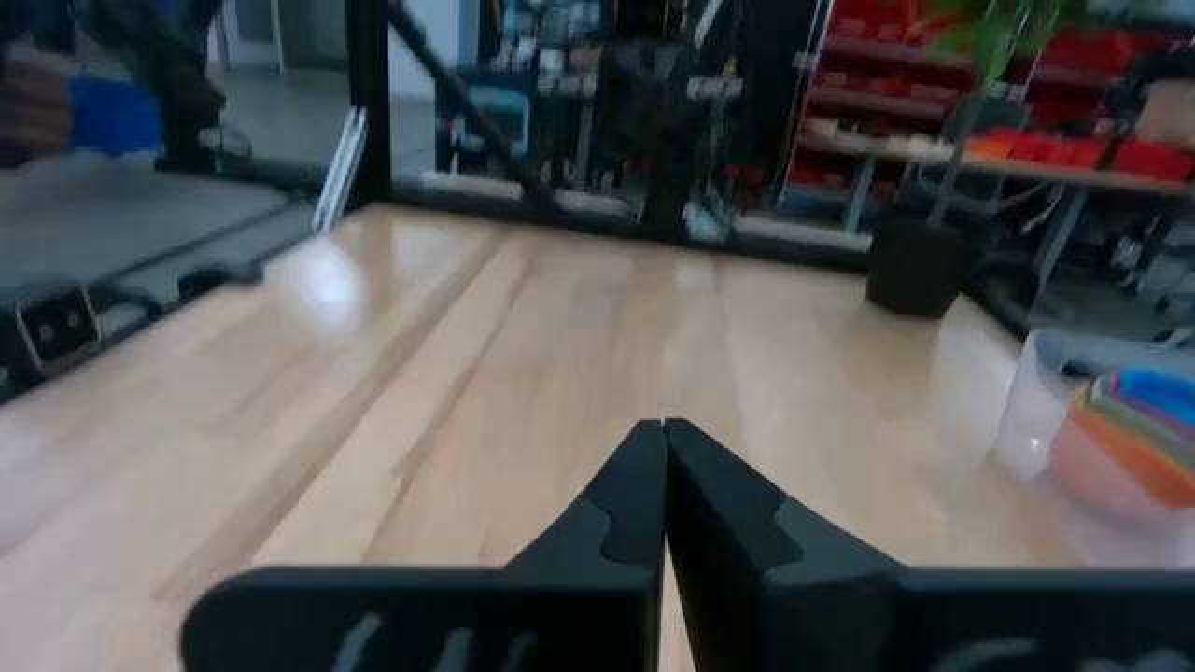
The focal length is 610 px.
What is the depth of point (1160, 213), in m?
3.048
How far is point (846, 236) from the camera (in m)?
0.786
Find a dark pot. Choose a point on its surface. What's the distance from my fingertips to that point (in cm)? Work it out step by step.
Where the fingertips would meet: at (658, 444), depth ≈ 10.9 cm
Dark pot: at (919, 254), depth ≈ 56.3 cm
Ahead = object depth - fingertip depth = 56.3 - 10.9 = 45.4 cm
Right of the fingertips ≈ 28.8 cm
Down from the fingertips ≈ -9.9 cm
Total distance = sqrt(ahead^2 + right^2 + down^2) = sqrt(45.4^2 + 28.8^2 + (-9.9)^2) = 54.7 cm
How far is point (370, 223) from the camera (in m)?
0.655
